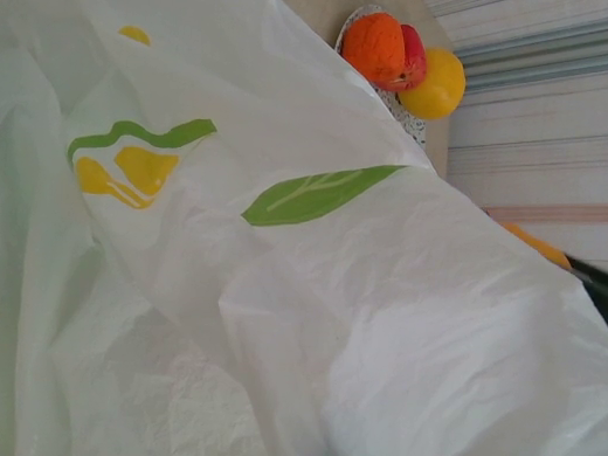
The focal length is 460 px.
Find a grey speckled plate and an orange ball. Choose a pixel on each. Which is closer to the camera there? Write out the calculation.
Grey speckled plate: at (419, 129), depth: about 61.6 cm
Orange ball: at (374, 41), depth: about 41.3 cm
Compare the depths: 41.3 < 61.6
Closer: orange ball
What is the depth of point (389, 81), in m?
0.455
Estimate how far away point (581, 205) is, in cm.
70.9
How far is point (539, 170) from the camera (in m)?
0.739
